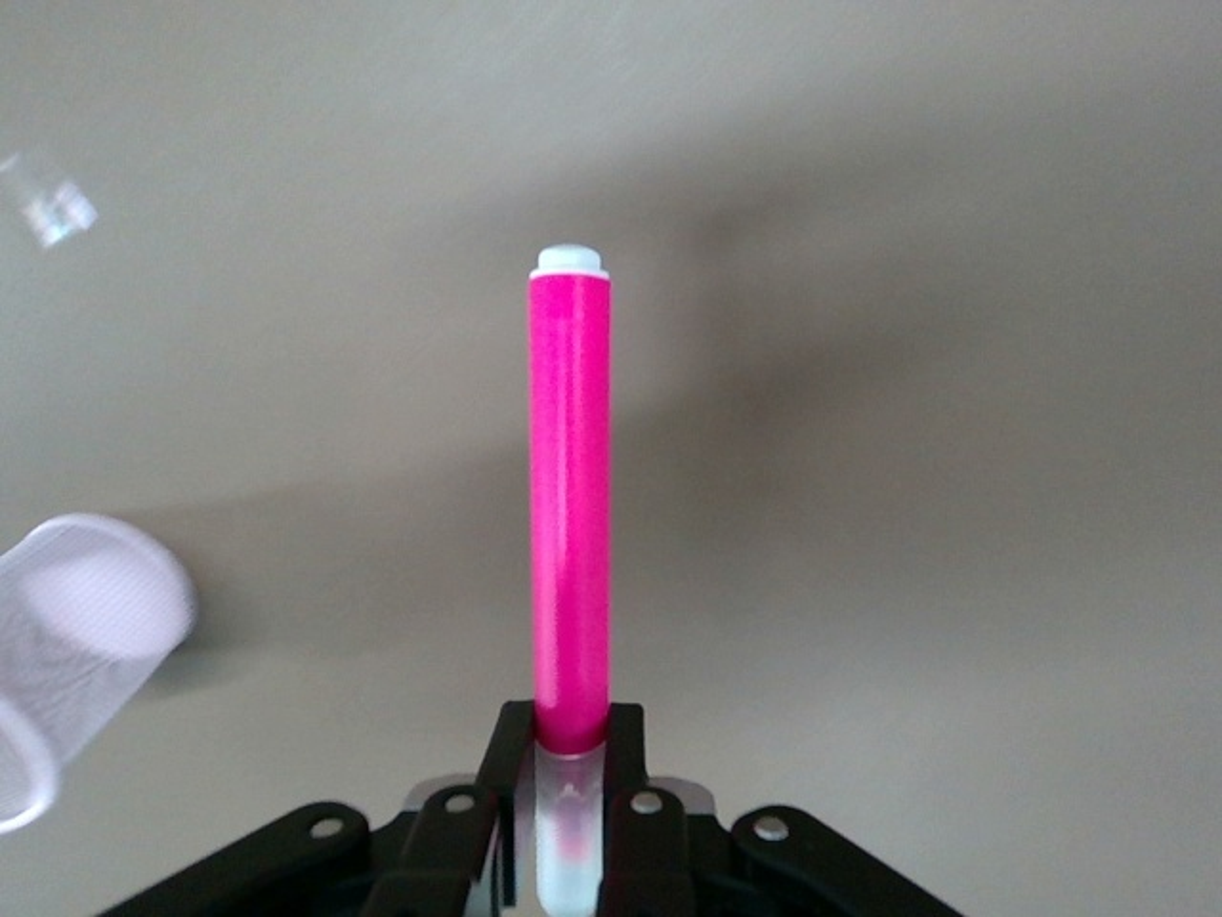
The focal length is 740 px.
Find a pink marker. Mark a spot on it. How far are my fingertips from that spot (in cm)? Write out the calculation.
Where the fingertips would meet: pixel (570, 746), depth ≈ 16.4 cm
Pink marker: pixel (569, 285), depth ≈ 13.3 cm
Ahead = object depth - fingertip depth = 13.3 - 16.4 = -3.1 cm
Right of the fingertips ≈ 0.2 cm
Down from the fingertips ≈ -9.5 cm
Distance = √(ahead² + right² + down²) = √((-3.1)² + 0.2² + (-9.5)²) = 10.0 cm
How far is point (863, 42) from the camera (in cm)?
22.2
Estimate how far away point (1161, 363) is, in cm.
26.1
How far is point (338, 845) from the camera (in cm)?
10.6
